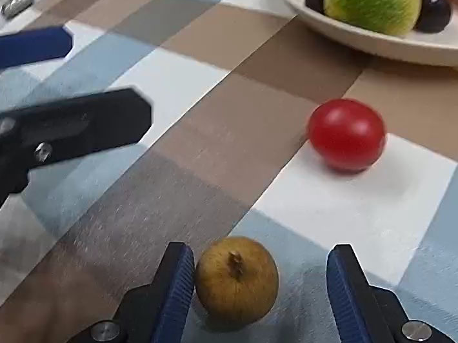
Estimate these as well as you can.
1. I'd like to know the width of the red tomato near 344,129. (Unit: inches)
1.2 in
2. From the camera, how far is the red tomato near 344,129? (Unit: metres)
0.145 m
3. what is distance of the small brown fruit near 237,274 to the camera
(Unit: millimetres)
120 mm
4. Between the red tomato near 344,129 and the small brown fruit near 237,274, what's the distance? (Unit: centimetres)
6.6 cm
